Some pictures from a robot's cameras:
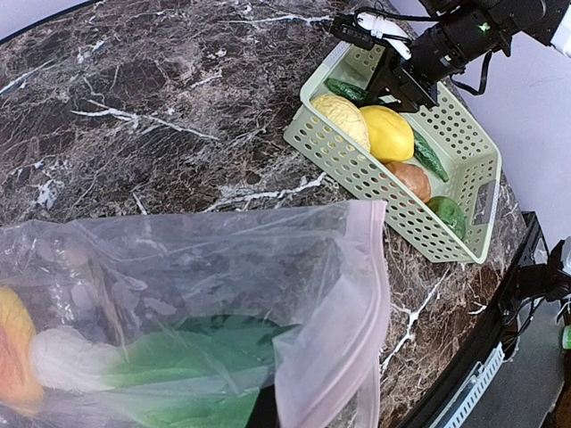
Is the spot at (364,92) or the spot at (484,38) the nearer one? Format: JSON {"value": "spot at (484,38)"}
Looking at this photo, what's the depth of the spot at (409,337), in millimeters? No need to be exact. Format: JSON {"value_mm": 351}
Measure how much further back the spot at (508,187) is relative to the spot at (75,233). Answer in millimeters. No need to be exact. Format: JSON {"value_mm": 284}
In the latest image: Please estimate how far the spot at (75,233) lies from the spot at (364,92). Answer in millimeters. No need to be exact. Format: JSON {"value_mm": 375}
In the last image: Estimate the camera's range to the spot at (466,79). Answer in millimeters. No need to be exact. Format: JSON {"value_mm": 549}
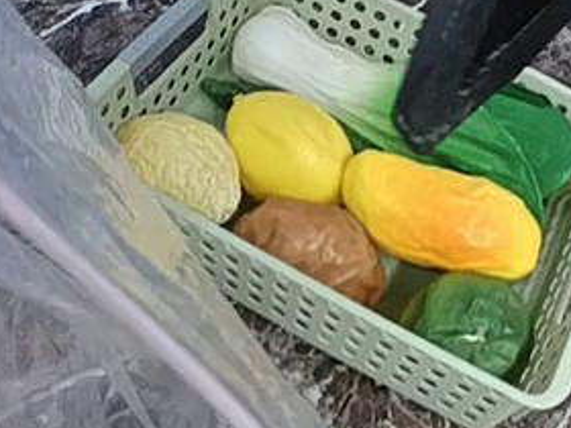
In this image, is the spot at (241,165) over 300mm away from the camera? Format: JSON {"value": true}
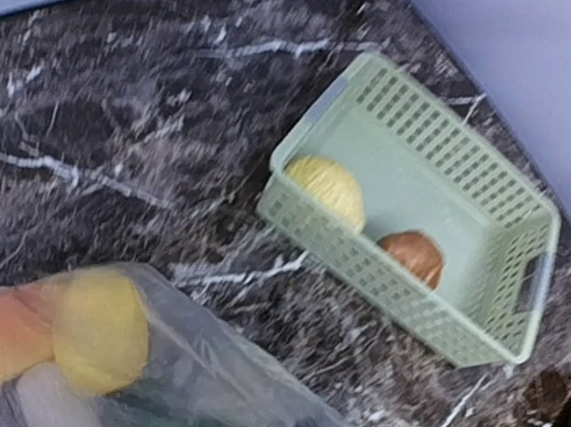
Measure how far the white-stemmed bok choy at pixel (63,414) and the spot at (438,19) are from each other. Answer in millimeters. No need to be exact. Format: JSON {"value_mm": 800}
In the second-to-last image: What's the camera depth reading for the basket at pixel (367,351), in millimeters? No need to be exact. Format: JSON {"value_mm": 358}
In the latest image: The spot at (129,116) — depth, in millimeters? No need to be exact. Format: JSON {"value_mm": 427}
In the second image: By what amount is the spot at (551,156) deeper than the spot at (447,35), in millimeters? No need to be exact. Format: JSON {"value_mm": 276}
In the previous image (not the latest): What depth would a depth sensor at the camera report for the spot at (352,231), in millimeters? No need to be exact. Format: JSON {"value_mm": 376}
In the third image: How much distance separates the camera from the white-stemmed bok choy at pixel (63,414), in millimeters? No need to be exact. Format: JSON {"value_mm": 223}
